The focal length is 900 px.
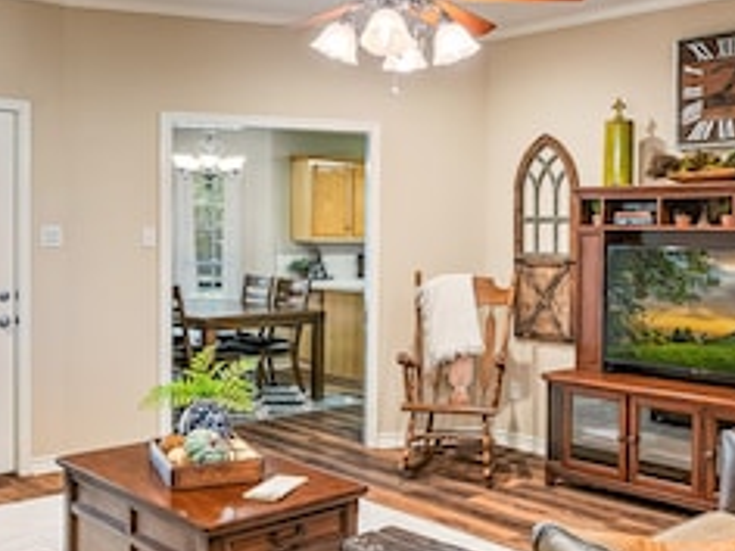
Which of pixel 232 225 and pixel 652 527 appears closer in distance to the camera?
pixel 652 527

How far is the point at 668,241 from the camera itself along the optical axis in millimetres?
4685

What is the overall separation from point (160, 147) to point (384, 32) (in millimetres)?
2916

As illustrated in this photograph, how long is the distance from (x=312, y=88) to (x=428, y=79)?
77cm

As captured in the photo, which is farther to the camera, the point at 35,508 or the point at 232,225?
the point at 232,225

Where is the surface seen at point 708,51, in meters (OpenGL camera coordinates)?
(1.85, 1.21, -4.66)

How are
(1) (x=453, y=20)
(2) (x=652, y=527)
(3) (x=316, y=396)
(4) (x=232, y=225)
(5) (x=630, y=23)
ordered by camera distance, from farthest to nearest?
(4) (x=232, y=225) → (3) (x=316, y=396) → (5) (x=630, y=23) → (2) (x=652, y=527) → (1) (x=453, y=20)

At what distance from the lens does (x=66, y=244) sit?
209 inches

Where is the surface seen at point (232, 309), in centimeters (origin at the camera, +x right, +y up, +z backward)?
(-126, -32, -890)

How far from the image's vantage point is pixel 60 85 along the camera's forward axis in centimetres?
527

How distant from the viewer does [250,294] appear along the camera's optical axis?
8.91m

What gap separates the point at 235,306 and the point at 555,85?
4566 mm

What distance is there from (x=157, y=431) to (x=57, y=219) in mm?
1360

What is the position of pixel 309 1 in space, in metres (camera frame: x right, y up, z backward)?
(-0.30, 1.57, -5.17)

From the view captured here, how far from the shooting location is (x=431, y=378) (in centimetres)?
542

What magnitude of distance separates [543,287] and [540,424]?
33.9 inches

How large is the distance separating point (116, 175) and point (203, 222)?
13.1ft

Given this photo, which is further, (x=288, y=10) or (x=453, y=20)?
(x=288, y=10)

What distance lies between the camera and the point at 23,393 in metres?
5.25

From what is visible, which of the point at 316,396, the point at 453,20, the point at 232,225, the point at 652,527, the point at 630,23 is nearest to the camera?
the point at 453,20

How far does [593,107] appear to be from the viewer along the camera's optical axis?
17.3 ft

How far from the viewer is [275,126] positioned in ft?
18.3

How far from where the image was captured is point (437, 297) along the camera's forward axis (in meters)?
5.36
